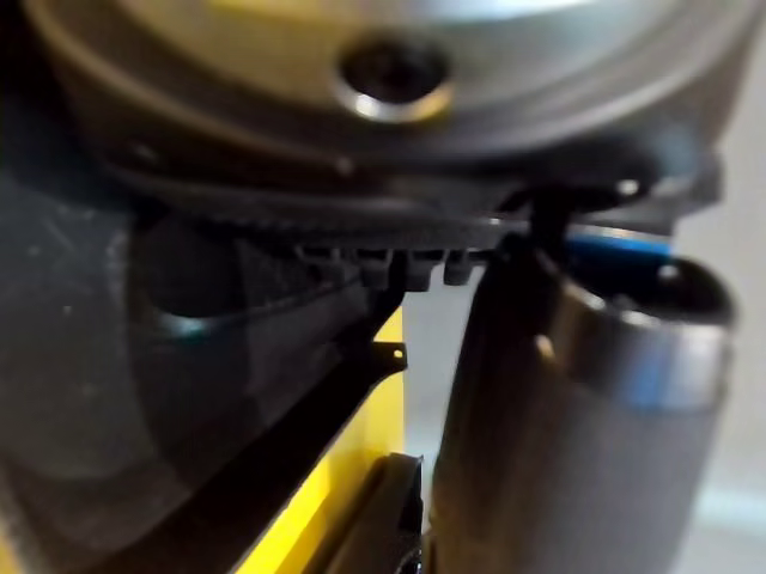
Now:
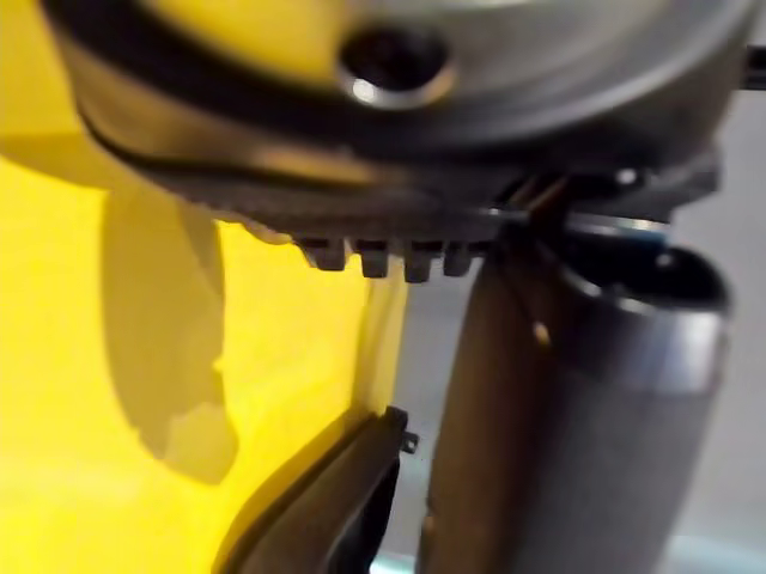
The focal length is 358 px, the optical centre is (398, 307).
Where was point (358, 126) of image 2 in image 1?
moved
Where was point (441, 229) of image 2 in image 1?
on the gripper
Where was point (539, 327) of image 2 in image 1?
on the gripper
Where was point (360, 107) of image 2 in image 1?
moved
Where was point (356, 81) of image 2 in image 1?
moved
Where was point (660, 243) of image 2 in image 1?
on the gripper
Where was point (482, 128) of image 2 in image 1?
moved
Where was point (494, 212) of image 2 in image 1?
on the gripper
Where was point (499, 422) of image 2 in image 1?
on the gripper
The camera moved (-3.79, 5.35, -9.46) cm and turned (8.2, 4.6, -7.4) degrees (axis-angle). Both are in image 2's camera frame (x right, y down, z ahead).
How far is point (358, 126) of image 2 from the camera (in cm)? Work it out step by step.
Match in image 1: it moved, so can't triangulate
Depth by eye ~ 4.6 cm
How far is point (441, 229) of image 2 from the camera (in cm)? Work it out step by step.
Match in image 1: it moves with the camera, so can't triangulate
Depth by eye ~ 6.8 cm
